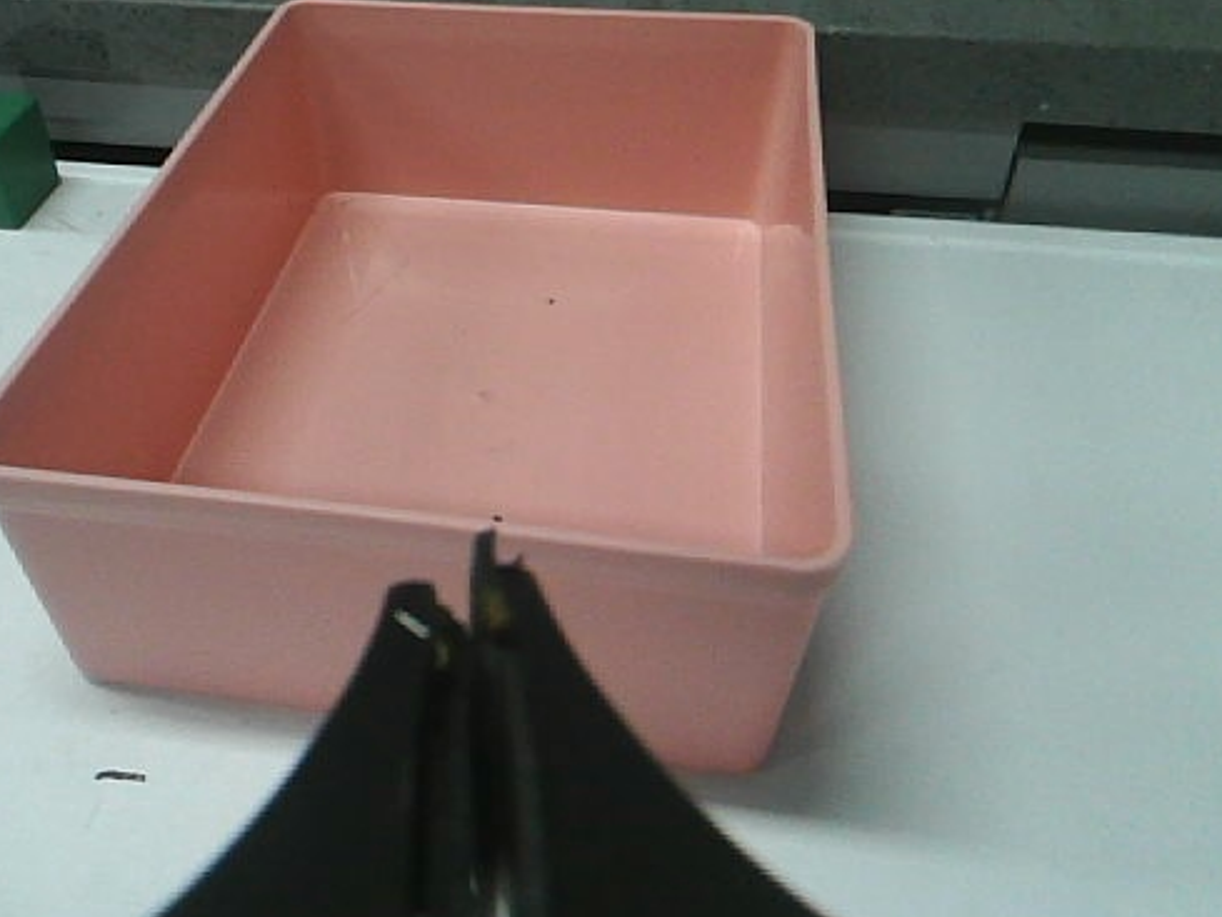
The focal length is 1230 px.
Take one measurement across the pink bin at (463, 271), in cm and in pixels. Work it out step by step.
Actual span ≈ 23.9 cm
Opposite edges: (16, 365), (838, 396)
Span in the image = √((838 - 16)² + (396 - 365)²) = 823 px
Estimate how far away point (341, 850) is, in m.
0.072
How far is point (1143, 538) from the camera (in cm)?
43.2
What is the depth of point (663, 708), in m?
0.345
